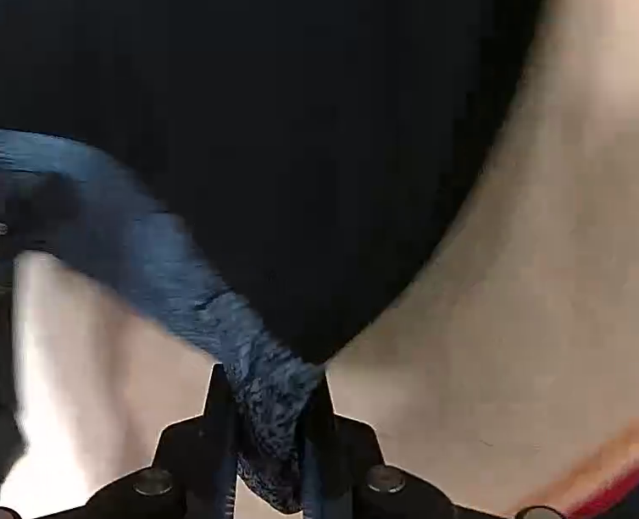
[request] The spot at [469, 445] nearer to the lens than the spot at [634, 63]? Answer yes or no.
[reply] No.
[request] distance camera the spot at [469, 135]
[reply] About 142 millimeters.
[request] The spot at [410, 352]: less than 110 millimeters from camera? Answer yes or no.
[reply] No.
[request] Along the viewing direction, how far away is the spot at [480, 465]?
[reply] About 140 millimeters.
